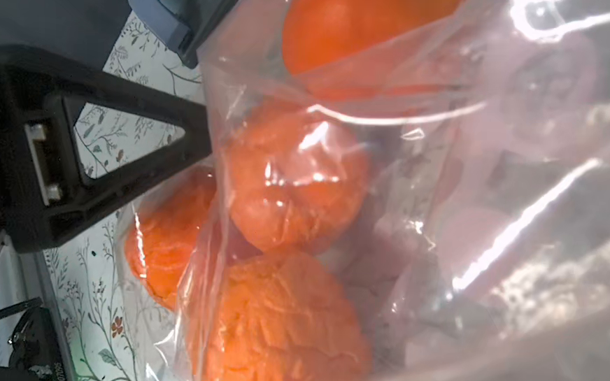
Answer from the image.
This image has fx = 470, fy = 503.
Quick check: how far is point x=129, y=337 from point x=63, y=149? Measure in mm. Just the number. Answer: 181
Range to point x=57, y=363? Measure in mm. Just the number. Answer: 368
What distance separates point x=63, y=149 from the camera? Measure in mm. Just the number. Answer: 178
